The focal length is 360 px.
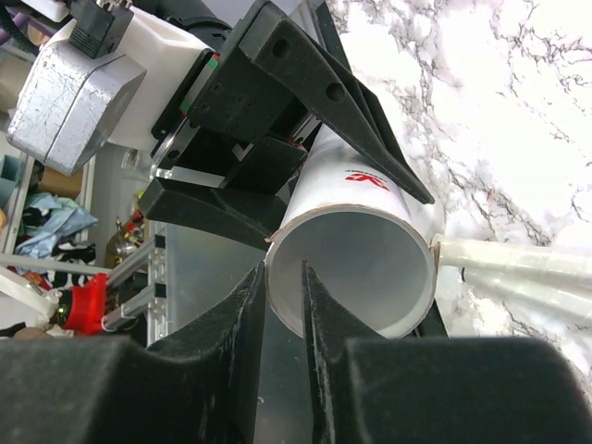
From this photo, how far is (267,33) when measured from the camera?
138 mm

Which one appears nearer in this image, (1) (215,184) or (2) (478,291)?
(1) (215,184)

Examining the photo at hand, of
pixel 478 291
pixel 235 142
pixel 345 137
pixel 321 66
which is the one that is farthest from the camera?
pixel 478 291

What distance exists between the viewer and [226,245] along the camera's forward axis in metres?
0.66

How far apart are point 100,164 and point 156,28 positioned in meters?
2.66

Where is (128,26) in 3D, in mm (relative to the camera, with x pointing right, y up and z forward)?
(-64, 74, 134)

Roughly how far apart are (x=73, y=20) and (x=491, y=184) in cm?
36.9

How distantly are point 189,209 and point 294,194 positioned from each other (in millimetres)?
54

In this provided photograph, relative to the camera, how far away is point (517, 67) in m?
0.38

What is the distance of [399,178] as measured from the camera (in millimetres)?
184

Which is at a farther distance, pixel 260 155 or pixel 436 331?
pixel 436 331

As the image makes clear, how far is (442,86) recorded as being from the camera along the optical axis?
0.43 m

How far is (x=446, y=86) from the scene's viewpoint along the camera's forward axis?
16.89 inches

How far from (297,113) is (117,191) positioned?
2.54 meters

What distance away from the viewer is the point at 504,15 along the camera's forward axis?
0.40 meters

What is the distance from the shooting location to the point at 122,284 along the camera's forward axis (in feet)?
3.09

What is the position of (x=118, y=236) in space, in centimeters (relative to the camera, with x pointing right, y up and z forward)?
(-106.8, -7.4, 214.8)

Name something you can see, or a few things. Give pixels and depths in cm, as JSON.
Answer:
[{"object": "rackets", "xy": [518, 263], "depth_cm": 29.4}]
